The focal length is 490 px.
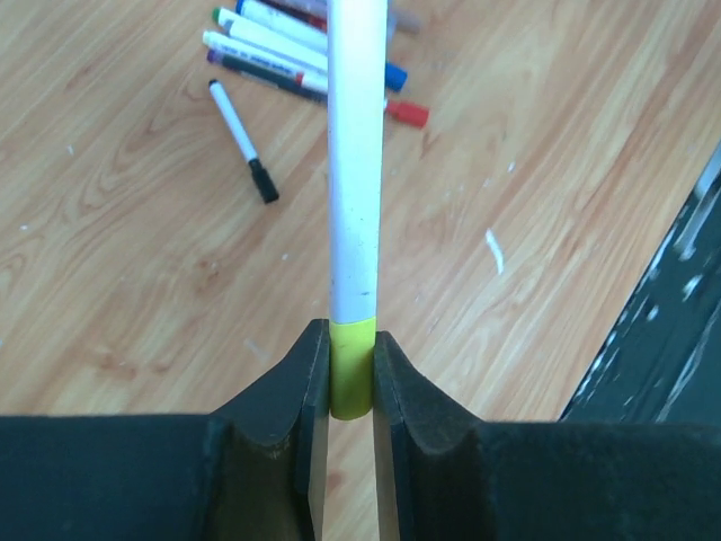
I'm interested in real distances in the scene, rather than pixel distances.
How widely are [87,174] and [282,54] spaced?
6.63 inches

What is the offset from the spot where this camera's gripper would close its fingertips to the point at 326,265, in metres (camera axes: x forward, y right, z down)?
(0.210, -0.023, -0.024)

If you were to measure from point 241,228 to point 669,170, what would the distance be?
357mm

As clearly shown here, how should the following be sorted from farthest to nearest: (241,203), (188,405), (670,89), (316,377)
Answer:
(670,89) → (241,203) → (188,405) → (316,377)

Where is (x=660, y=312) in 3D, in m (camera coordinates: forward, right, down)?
(0.388, 0.239, 0.034)

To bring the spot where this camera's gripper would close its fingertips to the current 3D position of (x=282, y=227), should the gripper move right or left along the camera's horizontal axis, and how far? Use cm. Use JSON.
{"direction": "left", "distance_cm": 5.5}

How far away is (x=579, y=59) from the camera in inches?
16.52

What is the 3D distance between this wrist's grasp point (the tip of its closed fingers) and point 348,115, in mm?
70

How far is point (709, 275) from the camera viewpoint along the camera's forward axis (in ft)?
1.307

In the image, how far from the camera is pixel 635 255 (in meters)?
0.394

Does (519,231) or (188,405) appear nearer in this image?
(188,405)

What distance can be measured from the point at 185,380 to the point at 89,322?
3.03 inches

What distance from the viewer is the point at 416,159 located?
38.3cm

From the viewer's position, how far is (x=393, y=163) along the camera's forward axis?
0.380m

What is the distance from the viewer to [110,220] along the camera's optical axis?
344 mm

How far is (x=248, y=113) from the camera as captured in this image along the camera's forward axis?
0.372 metres

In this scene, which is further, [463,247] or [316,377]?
[463,247]

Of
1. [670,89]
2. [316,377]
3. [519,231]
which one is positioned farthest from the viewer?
[670,89]

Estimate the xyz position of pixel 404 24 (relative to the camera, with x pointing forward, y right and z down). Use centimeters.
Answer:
(39.8, 3.6, -20.1)

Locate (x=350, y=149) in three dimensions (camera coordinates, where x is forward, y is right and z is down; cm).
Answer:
(10.6, -0.2, -2.6)

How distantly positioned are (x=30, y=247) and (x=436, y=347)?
297 millimetres

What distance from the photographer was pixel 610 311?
1.257 feet

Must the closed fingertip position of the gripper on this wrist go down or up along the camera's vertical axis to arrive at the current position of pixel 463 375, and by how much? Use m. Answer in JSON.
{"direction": "down", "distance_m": 0.058}

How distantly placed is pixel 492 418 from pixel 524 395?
0.030 metres

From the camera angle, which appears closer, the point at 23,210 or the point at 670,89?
the point at 23,210

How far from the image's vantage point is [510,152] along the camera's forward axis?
0.396 metres

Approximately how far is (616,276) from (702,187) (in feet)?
0.383
